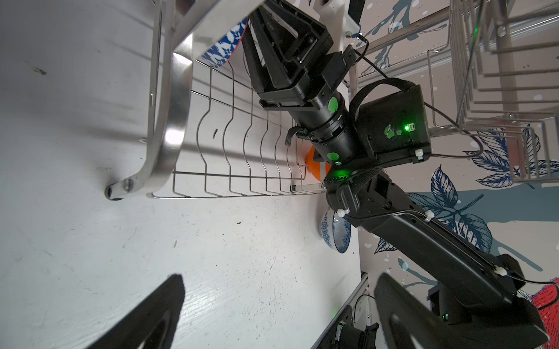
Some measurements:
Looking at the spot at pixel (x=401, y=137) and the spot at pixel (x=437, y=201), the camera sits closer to the spot at pixel (x=401, y=137).
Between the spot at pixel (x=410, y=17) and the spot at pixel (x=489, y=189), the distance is 51.8 cm.
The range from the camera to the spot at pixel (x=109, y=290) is 18.7 cm.
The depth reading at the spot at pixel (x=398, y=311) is 7.7 cm.
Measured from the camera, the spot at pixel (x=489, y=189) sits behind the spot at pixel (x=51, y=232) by 41.8 cm.
